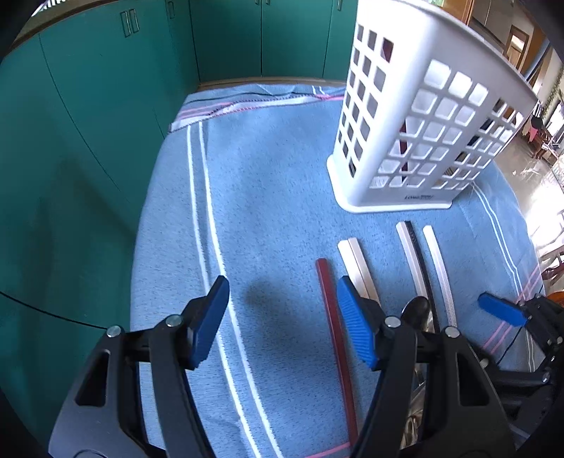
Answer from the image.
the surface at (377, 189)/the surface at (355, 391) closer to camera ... the surface at (355, 391)
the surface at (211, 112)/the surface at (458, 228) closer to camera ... the surface at (458, 228)
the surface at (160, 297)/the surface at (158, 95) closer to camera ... the surface at (160, 297)
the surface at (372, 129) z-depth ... 10.6 centimeters
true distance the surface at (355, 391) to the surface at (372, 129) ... 16.2 centimeters
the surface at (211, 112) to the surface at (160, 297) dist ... 20.8 centimeters
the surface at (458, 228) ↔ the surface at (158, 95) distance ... 98.7 centimeters
